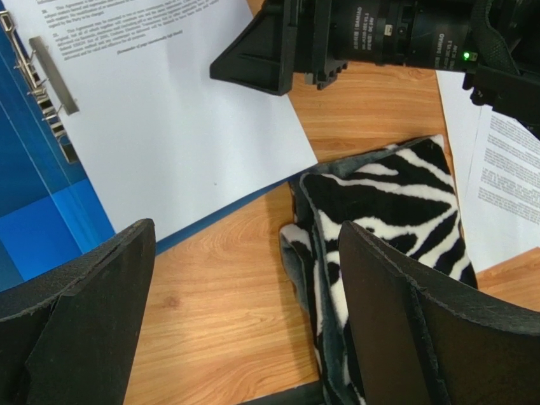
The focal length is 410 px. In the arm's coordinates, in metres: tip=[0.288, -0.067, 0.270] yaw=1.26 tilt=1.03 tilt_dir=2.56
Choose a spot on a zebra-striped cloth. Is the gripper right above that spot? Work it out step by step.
Zebra-striped cloth: at (385, 189)
Going straight down, the gripper lands at: (134, 224)
Gap right in the image ≈ 0.264 m
Gap up in the image ≈ 0.042 m
Image right, in the arm's axes = (cos(yaw), sin(yaw)) = (cos(1.26), sin(1.26)) = (0.306, 0.952)
Image up, in the arm's axes = (-sin(yaw), cos(yaw)) = (-0.952, 0.306)
Move = gap right × image right + gap up × image up = 0.264 × (0.306, 0.952) + 0.042 × (-0.952, 0.306) = (0.041, 0.264) m
New position = tip + move = (0.288, -0.067) + (0.041, 0.264) = (0.329, 0.197) m
Distance to move = √(0.041² + 0.264²) = 0.267 m
Lined up (within 0.02 m)? 0.267 ≥ 0.02, so no
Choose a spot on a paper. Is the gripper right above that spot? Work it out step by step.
Paper: at (184, 139)
Going straight down, the gripper lands at: (134, 224)
Gap right in the image ≈ 0.046 m
Gap up in the image ≈ 0.084 m
Image right, in the arm's axes = (cos(yaw), sin(yaw)) = (cos(1.26), sin(1.26)) = (0.306, 0.952)
Image up, in the arm's axes = (-sin(yaw), cos(yaw)) = (-0.952, 0.306)
Move = gap right × image right + gap up × image up = 0.046 × (0.306, 0.952) + 0.084 × (-0.952, 0.306) = (-0.066, 0.069) m
New position = tip + move = (0.288, -0.067) + (-0.066, 0.069) = (0.222, 0.002) m
Distance to move = √((-0.066)² + 0.069²) = 0.095 m
Lined up (within 0.02 m)? 0.095 ≥ 0.02, so no
